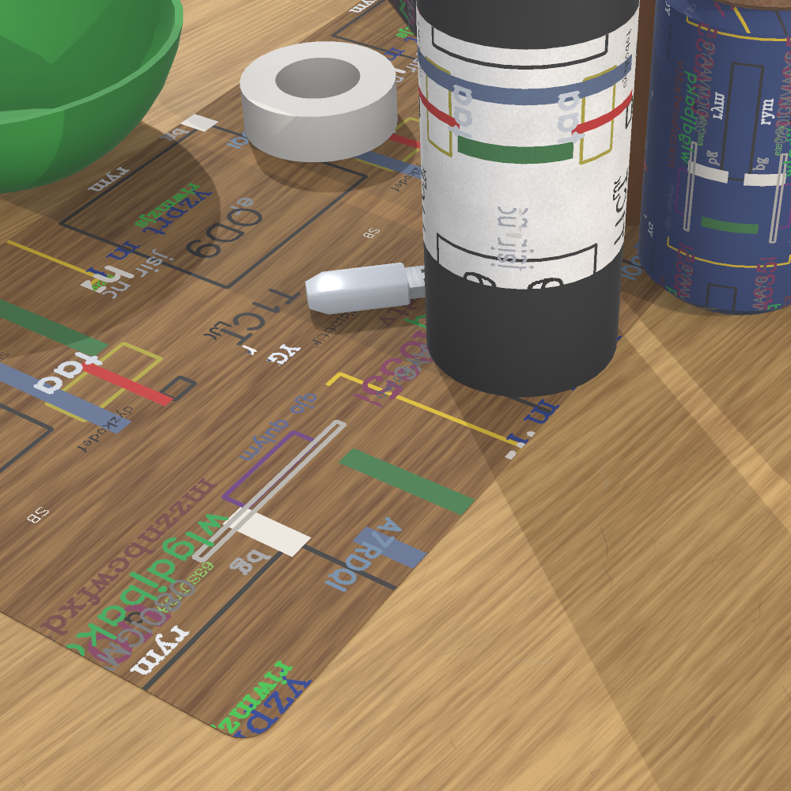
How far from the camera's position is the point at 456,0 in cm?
40.7

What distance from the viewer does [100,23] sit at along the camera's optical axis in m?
0.63

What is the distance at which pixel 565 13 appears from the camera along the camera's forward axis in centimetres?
40.2

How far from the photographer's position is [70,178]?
1.929 feet

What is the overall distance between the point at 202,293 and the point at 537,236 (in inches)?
5.27

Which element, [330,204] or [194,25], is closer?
[330,204]

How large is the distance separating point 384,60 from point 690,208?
17.1 cm

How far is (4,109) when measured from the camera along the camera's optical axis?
62.1 centimetres

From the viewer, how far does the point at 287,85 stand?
61.3cm

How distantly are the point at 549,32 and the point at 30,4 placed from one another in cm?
30.0

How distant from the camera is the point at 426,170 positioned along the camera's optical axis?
454mm

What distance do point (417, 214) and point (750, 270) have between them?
0.13 metres

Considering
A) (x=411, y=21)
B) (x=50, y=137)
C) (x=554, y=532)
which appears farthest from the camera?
(x=411, y=21)

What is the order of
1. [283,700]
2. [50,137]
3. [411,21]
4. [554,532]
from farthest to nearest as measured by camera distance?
[411,21]
[50,137]
[554,532]
[283,700]

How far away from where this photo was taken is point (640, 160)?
53.3cm

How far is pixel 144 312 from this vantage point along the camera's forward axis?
521mm

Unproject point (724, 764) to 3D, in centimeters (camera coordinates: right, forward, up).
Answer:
(7.7, 37.5, -8.6)

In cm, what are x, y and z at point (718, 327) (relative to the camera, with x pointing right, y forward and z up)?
(10.2, 50.4, 2.2)

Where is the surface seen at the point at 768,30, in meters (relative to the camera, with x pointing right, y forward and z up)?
(0.103, 0.440, 0.101)

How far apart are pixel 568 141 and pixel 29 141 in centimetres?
19.9

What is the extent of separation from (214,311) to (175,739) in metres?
0.17

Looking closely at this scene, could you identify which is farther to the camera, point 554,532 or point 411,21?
point 411,21
